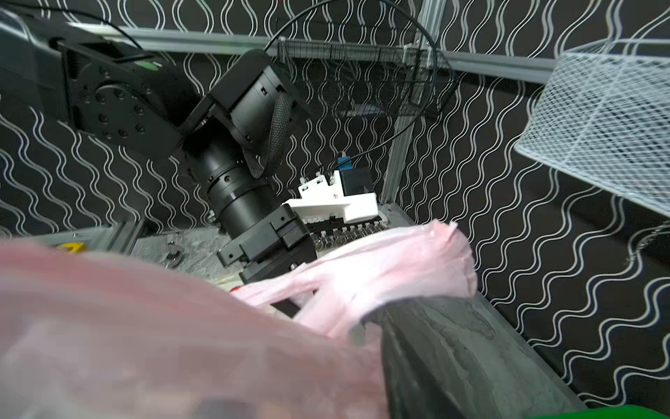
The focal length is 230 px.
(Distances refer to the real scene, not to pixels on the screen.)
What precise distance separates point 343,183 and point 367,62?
18.92 inches

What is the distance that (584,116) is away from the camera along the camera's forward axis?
24.3cm

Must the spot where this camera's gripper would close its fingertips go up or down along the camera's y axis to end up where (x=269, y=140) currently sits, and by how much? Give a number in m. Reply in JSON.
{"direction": "up", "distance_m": 0.101}

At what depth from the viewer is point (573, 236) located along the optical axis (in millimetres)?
373

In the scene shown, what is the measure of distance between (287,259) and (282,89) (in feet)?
0.41

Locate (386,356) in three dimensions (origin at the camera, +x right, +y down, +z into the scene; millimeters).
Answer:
(21, 48, 80)

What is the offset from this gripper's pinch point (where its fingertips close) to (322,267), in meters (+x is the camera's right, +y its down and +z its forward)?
(-0.003, -0.009, 0.072)

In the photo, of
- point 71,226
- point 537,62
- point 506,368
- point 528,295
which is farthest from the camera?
point 71,226

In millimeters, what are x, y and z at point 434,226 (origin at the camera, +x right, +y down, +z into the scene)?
(78, 14, 167)

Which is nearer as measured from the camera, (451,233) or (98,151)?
(451,233)

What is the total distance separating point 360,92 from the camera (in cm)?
61.7

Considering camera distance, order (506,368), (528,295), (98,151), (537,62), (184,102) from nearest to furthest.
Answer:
1. (184,102)
2. (537,62)
3. (506,368)
4. (528,295)
5. (98,151)

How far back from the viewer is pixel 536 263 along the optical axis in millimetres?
424

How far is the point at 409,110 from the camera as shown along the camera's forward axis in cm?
65.6

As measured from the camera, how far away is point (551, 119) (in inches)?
10.66

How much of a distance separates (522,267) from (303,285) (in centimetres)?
48.8

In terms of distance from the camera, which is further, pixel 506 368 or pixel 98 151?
pixel 98 151

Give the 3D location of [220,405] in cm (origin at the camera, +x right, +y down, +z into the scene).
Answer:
(-2.7, 4.8, 6.0)

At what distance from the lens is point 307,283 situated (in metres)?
0.17

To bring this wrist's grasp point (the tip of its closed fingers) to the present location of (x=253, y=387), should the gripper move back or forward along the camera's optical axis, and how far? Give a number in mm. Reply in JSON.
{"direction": "back", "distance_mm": 24}

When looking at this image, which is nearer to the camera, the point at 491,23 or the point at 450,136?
the point at 491,23

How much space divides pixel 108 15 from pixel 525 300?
899mm

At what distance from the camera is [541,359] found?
0.41 meters

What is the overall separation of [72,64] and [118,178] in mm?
498

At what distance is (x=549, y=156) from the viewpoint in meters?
0.27

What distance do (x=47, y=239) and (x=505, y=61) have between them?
100.5 centimetres

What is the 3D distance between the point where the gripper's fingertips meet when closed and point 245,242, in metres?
0.10
